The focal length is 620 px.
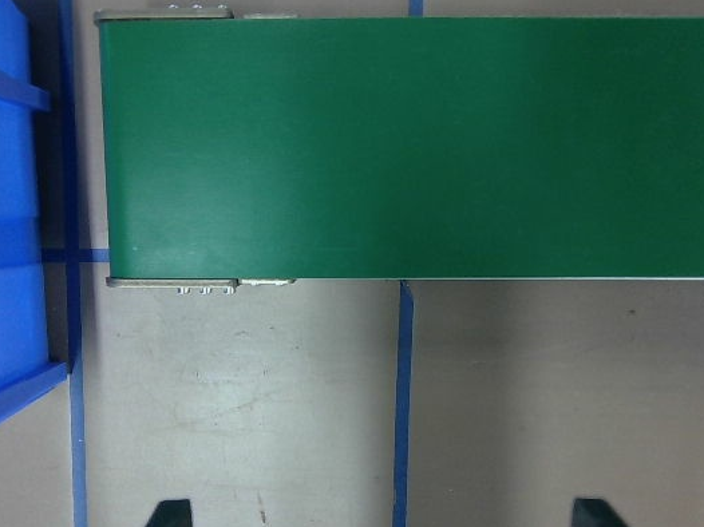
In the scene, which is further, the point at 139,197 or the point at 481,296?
the point at 481,296

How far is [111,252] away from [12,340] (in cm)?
9.7

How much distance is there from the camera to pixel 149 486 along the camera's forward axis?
0.454 metres

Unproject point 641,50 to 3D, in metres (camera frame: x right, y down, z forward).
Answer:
(0.165, -0.122, 0.362)

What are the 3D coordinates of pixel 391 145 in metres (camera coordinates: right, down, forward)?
(0.023, -0.069, 0.367)

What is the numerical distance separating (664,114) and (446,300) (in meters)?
0.178

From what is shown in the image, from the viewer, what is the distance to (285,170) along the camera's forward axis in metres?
0.368

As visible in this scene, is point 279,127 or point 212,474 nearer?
point 279,127

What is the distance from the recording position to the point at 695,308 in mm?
444

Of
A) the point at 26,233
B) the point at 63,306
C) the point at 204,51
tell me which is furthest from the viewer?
the point at 63,306

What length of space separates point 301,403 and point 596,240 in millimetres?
229

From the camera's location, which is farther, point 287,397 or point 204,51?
point 287,397

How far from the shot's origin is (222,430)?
0.451 meters

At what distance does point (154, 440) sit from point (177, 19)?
290 mm

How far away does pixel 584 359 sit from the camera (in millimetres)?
447

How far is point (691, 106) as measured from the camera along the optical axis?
0.365m

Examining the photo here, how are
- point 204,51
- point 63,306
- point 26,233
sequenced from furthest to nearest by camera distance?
point 63,306, point 26,233, point 204,51

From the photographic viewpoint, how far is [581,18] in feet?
1.183

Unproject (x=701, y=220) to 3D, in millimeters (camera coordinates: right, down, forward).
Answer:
(205, -25, 368)

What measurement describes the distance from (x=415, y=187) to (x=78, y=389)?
0.287m

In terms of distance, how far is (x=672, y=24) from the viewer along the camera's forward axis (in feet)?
1.185

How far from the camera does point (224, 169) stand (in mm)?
368

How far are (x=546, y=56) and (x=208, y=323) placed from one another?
0.281 m
